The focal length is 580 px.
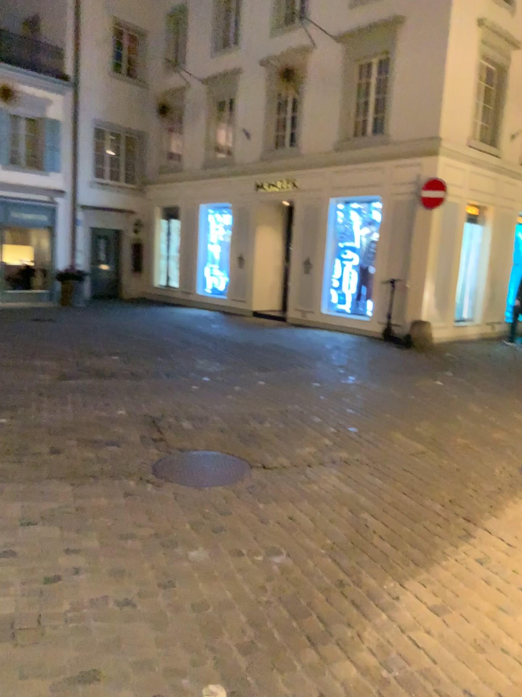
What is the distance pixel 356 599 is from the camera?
265cm

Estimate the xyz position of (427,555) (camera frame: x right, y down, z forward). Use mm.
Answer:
(885, 1136, 3092)

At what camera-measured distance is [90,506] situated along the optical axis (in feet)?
11.5

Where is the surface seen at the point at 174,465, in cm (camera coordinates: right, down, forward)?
(-64, 92, 432)

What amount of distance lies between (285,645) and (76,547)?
4.15 feet

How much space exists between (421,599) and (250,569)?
81 cm

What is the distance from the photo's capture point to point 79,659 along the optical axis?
2168 millimetres

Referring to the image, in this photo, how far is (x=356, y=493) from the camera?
3.94m

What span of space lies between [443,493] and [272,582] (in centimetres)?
171

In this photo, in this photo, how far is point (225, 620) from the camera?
2.43 m

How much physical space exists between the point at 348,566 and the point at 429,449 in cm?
217

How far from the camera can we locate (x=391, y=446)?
4930 millimetres

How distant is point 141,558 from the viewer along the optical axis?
2.91m

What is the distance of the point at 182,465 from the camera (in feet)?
14.2

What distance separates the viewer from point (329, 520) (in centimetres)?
350

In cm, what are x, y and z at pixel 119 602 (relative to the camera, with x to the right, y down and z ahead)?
(-61, 113, 253)
